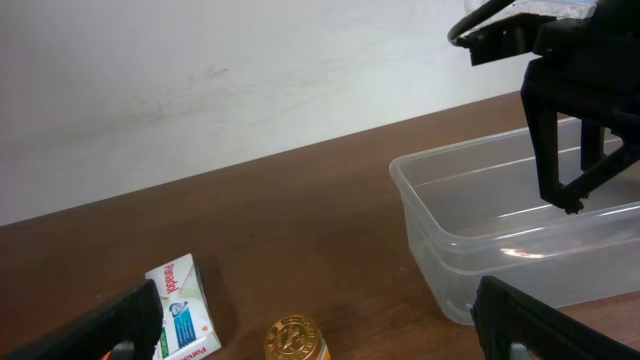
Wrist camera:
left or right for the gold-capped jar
Left.
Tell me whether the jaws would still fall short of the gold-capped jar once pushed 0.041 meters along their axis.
Yes.
